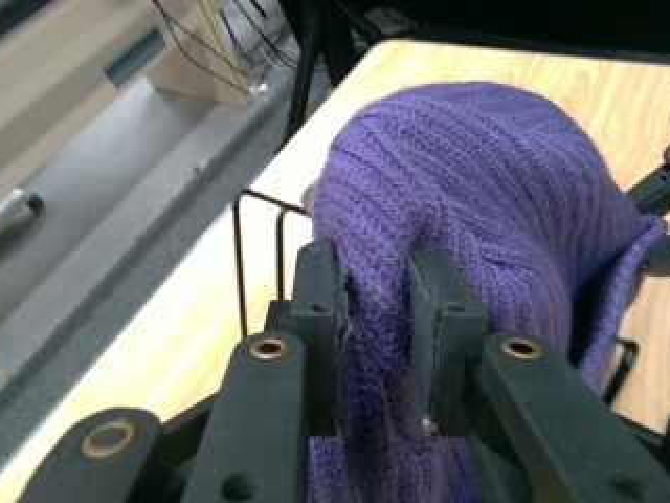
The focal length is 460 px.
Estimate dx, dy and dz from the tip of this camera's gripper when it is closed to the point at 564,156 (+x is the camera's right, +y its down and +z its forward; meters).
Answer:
(0.060, -0.035, 0.019)

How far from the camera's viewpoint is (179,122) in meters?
1.62

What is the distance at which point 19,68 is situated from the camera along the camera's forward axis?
3.345ft

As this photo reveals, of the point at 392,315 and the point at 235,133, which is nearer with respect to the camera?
the point at 392,315

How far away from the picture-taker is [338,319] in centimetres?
7.8

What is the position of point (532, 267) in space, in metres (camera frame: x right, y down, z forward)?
(0.050, 0.004, 0.115)

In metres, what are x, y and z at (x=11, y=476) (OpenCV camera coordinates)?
(-0.253, 0.176, 0.345)

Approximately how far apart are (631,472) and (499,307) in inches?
2.31

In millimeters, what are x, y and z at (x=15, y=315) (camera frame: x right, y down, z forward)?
(-913, 183, 1266)

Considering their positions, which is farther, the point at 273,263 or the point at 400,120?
the point at 273,263

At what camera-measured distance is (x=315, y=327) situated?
0.08 meters

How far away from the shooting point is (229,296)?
39.1 cm

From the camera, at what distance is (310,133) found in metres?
0.49

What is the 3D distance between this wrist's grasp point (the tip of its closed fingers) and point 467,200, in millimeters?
34

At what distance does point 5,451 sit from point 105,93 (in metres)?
0.92

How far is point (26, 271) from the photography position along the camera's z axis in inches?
53.56

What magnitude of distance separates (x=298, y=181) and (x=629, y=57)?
109.9cm

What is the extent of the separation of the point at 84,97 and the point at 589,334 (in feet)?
4.26

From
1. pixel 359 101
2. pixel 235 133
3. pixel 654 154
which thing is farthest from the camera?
pixel 235 133

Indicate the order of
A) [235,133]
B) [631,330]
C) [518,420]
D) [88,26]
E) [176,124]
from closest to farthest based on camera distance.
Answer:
[518,420] < [631,330] < [88,26] < [235,133] < [176,124]

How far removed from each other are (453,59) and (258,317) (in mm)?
355

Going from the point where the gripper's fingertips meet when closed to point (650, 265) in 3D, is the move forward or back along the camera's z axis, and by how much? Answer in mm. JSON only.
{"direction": "forward", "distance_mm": 92}

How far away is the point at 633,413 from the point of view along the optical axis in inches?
10.49

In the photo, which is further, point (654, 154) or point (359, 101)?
point (359, 101)

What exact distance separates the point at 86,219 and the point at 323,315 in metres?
1.57

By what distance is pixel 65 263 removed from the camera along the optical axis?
133.7cm

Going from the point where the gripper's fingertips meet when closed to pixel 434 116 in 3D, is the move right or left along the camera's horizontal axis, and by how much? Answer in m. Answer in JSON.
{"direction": "right", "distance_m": 0.020}
